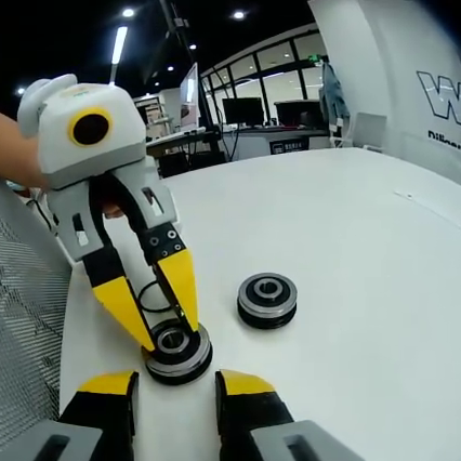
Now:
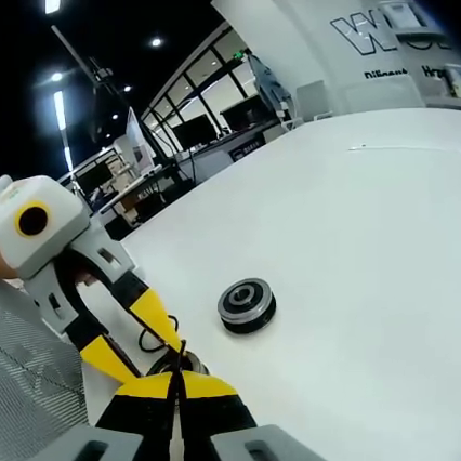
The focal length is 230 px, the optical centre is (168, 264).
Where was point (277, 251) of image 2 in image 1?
[306, 257]
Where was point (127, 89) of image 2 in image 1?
[192, 47]
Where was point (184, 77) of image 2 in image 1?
[253, 57]
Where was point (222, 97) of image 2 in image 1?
[282, 90]
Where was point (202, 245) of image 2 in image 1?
[229, 220]
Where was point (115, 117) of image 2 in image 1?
[170, 69]
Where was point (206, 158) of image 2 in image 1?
[246, 139]
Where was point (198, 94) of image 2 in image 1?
[260, 78]
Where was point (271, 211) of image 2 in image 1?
[306, 215]
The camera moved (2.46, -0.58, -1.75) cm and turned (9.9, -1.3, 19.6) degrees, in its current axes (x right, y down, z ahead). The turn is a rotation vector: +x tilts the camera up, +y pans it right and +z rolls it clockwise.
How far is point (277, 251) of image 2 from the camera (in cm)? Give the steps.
In image 1: (306, 257)
Lens distortion: too large to triangulate
Estimated depth ≈ 21.1 cm
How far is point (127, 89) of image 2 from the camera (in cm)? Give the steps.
In image 1: (192, 47)
Lens distortion: too large to triangulate
Estimated depth ≈ 326.0 cm
